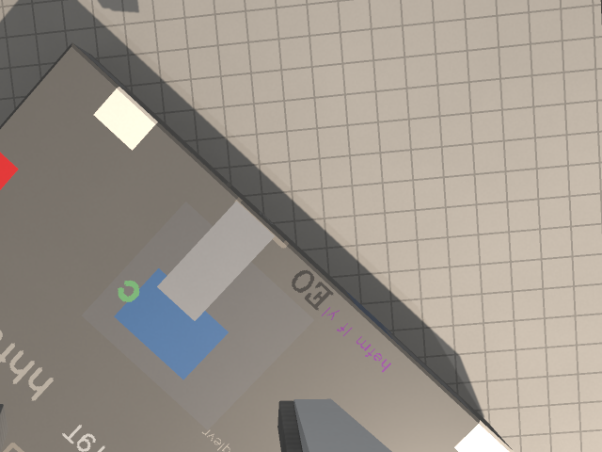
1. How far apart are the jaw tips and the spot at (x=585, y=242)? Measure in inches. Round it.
6
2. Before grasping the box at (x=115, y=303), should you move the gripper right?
nope
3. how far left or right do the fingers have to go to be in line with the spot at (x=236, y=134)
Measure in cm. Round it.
right 2
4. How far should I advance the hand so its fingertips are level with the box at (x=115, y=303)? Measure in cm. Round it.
6
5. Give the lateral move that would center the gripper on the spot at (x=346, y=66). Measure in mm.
right 51
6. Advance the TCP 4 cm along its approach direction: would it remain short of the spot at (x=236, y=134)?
yep
